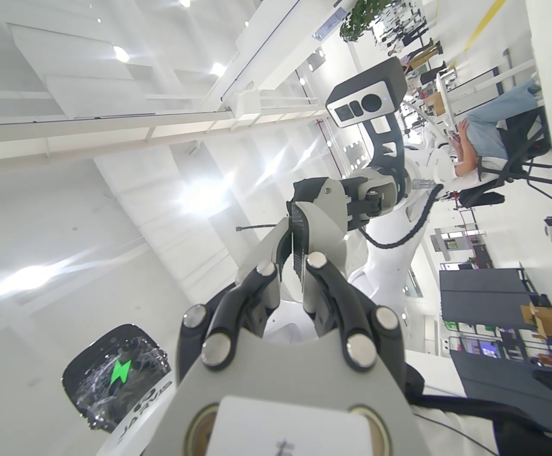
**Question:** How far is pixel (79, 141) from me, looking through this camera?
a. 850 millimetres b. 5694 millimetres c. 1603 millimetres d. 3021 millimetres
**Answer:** d

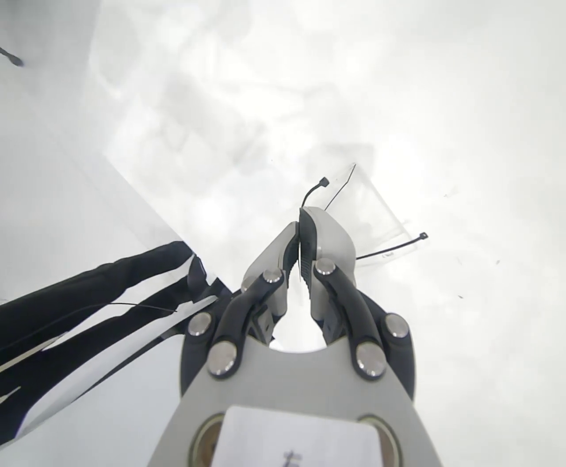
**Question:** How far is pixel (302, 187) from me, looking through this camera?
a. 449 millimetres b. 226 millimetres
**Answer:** b

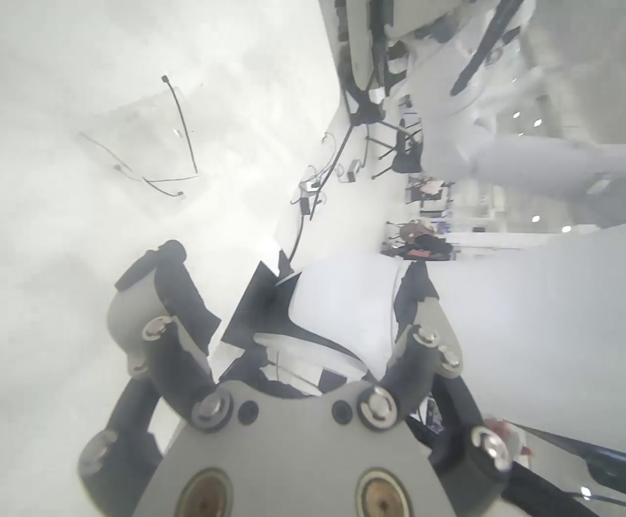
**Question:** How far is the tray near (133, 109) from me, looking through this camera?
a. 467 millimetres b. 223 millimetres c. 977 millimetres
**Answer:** b

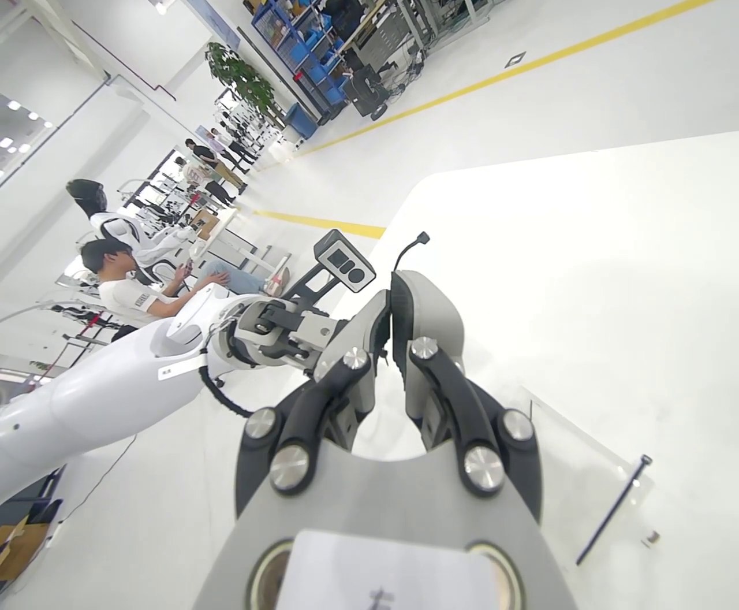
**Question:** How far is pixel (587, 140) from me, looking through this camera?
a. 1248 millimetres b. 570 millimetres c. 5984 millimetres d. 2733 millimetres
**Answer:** a

